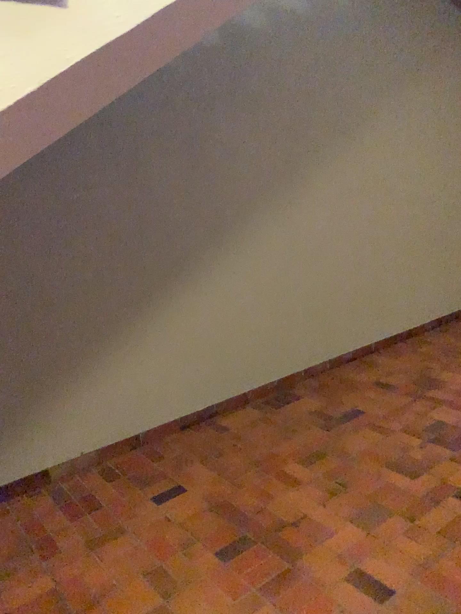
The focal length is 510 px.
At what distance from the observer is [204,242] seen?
3.61 metres

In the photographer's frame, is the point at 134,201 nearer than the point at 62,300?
No

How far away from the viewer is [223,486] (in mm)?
2834

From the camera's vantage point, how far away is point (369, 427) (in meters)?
3.34

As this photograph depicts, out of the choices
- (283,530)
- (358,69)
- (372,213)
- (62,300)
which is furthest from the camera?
(372,213)

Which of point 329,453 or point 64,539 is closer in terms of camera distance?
point 64,539

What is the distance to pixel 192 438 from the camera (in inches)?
134

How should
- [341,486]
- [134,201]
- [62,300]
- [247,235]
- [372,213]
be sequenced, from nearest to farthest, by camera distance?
[341,486], [62,300], [134,201], [247,235], [372,213]

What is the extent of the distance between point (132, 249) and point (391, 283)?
8.97 feet

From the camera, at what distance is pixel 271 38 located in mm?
3723

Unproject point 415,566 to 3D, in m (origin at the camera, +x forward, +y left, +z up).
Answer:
(2.13, -0.77, -1.10)

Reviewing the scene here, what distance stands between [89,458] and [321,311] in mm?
2214

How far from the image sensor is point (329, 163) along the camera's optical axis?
4227mm

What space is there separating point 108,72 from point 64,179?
5.45 feet

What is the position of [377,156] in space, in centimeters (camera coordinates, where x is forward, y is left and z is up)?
(458, -131, 129)

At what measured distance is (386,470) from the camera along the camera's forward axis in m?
2.84

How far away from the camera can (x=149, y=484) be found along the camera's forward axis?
293 centimetres

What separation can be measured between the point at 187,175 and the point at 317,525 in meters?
2.28

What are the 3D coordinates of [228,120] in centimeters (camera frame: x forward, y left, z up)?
(360, 1, 126)

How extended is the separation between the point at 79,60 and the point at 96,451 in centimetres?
260

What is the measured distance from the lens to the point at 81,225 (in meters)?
3.06

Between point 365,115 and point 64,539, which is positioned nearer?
point 64,539

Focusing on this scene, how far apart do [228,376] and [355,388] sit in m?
0.99
